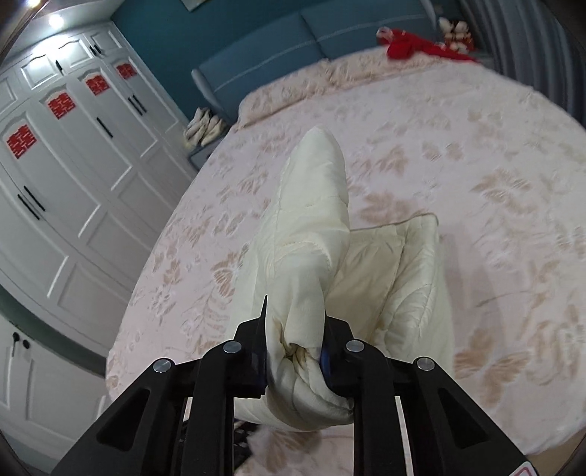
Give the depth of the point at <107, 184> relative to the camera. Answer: 44 inches
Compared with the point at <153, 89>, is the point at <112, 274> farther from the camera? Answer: no
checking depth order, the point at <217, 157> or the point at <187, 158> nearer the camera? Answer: the point at <217, 157>
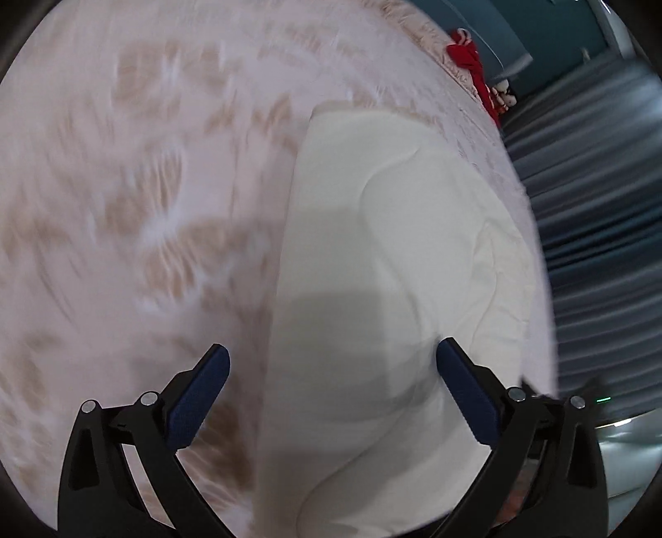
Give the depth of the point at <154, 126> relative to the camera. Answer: 5 inches
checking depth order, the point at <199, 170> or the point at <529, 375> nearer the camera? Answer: the point at <199, 170>
